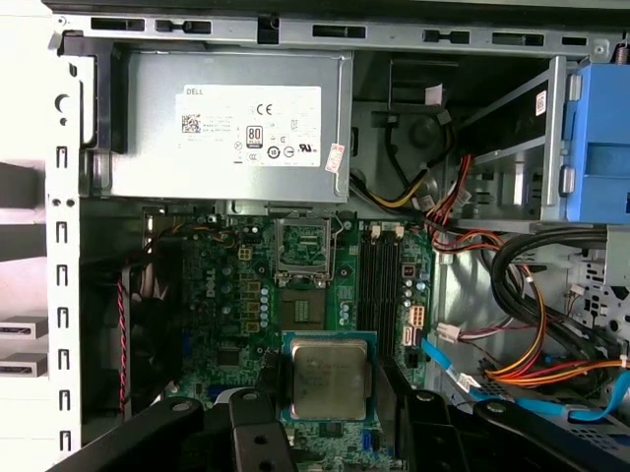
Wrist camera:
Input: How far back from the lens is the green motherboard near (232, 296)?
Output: about 358 millimetres
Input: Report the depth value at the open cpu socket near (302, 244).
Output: about 355 millimetres
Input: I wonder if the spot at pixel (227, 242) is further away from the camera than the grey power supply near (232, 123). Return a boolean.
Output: true
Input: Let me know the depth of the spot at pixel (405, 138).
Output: about 359 millimetres
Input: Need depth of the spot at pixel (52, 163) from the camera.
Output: about 194 millimetres
